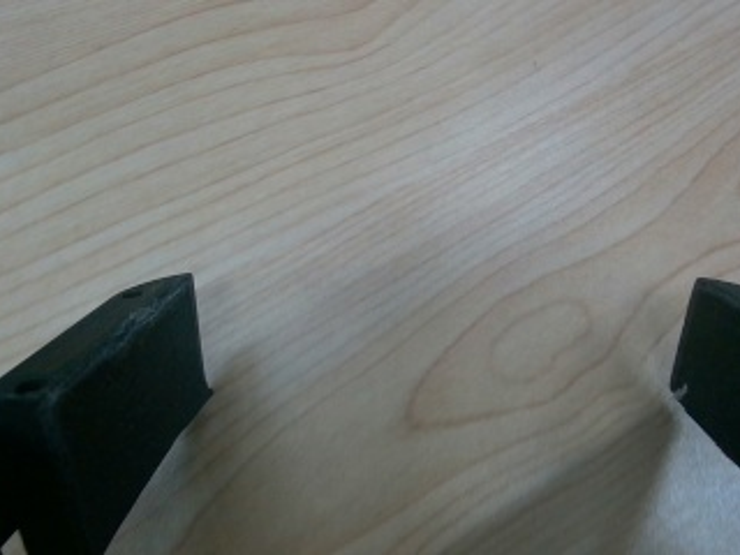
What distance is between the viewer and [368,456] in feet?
0.31

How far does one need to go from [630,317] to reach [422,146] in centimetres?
6.3

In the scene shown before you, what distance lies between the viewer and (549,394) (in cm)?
9.8

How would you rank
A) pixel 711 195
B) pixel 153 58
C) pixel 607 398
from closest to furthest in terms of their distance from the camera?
pixel 607 398
pixel 711 195
pixel 153 58

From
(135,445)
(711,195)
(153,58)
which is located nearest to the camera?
(135,445)

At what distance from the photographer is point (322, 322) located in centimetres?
10.6

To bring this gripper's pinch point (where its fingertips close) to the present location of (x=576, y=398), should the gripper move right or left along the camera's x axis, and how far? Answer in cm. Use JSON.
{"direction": "right", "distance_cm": 2.7}

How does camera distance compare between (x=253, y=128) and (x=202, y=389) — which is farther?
(x=253, y=128)

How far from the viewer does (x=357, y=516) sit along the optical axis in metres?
0.09

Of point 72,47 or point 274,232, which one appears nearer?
point 274,232

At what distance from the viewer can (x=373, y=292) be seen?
109mm

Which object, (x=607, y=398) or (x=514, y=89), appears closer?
(x=607, y=398)

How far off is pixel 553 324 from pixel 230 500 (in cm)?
7.2

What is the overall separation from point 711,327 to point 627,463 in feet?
0.10

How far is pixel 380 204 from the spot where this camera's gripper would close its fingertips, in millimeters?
28

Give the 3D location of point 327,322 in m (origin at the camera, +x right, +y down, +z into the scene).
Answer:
(-0.009, 0.009, 0.106)

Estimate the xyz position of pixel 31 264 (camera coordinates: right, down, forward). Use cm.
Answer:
(-7.5, -0.3, 11.4)

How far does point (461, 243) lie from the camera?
0.11 meters

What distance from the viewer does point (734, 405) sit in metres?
0.07

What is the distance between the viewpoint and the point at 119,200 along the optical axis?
12.1cm

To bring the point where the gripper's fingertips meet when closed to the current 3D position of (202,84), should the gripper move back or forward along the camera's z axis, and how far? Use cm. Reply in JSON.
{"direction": "forward", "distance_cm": 2.5}

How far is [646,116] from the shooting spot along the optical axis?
129 millimetres

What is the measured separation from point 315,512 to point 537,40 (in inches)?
5.33

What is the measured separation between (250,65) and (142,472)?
0.11 meters

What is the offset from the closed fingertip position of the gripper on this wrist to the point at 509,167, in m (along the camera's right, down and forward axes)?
(0.020, -0.035, 0.010)

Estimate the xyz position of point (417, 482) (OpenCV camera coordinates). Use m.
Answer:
(0.009, 0.038, 0.092)
